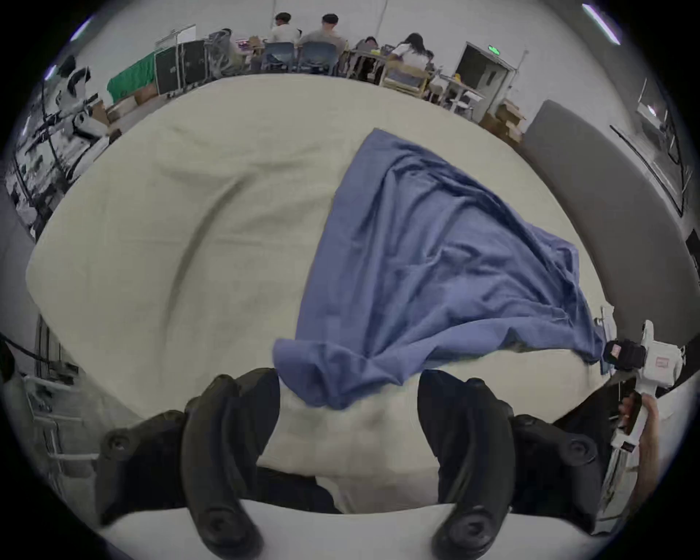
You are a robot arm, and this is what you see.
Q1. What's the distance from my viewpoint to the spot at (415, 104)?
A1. 704 mm

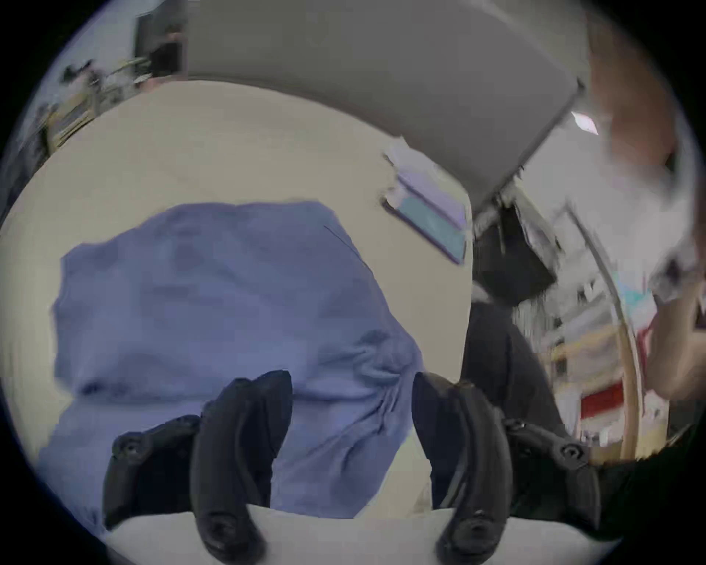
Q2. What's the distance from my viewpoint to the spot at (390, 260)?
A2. 250 mm

